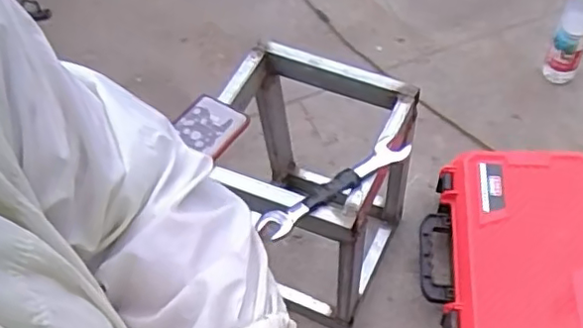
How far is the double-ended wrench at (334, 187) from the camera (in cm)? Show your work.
Edge pixels: (259, 235), (409, 143)
Physical span across the line of sight ≈ 20.5 cm
Span in the image = √((409 - 259)² + (235 - 143)²) = 176 px
Focal length ≈ 610 px
Depth = focal length · physical span / span in the image = 610 · 20.5 / 176 = 71.1 cm
